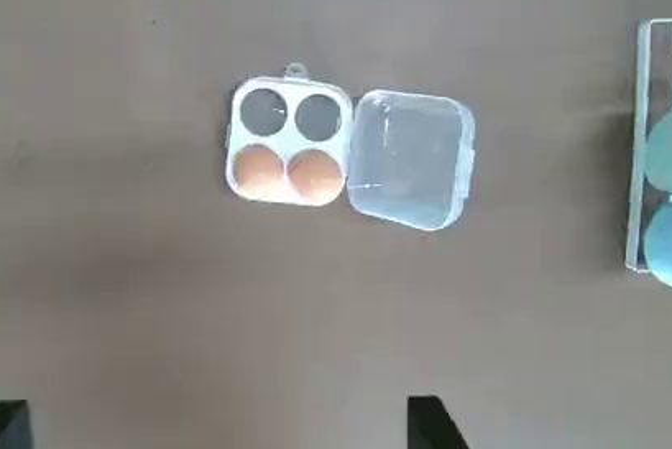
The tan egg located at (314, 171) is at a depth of 0.530 m.
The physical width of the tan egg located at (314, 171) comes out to 0.041 m.
